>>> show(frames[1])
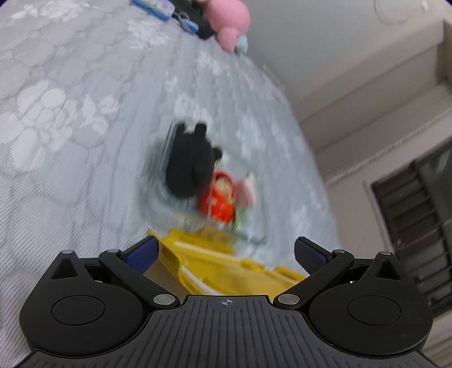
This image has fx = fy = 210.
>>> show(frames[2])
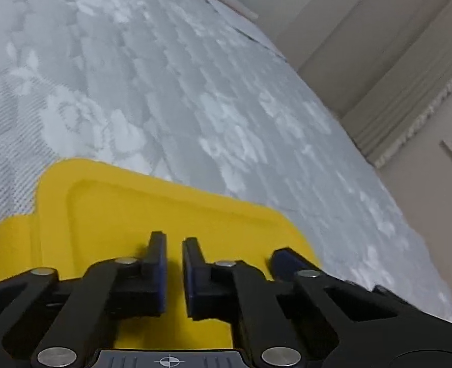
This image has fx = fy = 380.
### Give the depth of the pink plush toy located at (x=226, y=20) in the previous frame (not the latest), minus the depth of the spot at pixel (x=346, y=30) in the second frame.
-79.9 centimeters

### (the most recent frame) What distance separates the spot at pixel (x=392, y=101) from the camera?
approximately 173.4 centimeters

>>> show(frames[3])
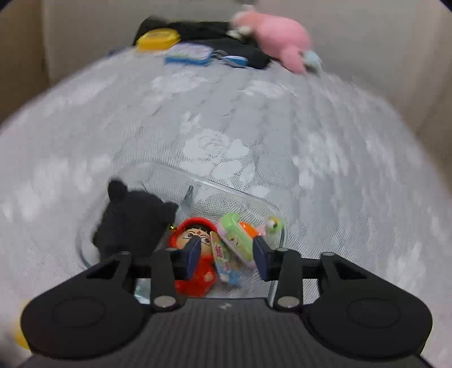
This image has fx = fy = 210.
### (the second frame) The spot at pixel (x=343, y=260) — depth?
approximately 45.3 centimeters

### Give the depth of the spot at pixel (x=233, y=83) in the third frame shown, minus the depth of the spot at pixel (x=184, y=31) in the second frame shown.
-14.3 centimeters

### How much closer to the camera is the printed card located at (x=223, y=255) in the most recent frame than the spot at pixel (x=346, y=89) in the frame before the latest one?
161.1 centimeters

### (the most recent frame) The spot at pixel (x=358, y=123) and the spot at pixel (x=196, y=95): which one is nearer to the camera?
the spot at pixel (x=196, y=95)

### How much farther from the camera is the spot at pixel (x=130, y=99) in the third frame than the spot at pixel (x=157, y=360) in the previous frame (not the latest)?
33.9 centimeters

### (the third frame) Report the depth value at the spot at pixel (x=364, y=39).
approximately 73.8 centimeters

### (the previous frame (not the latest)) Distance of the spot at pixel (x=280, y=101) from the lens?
approximately 76.8 centimeters

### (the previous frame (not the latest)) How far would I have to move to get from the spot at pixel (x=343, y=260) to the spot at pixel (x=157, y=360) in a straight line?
approximately 42.6 centimeters

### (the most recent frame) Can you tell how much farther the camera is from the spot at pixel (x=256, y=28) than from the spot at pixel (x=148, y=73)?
approximately 21.8 centimeters

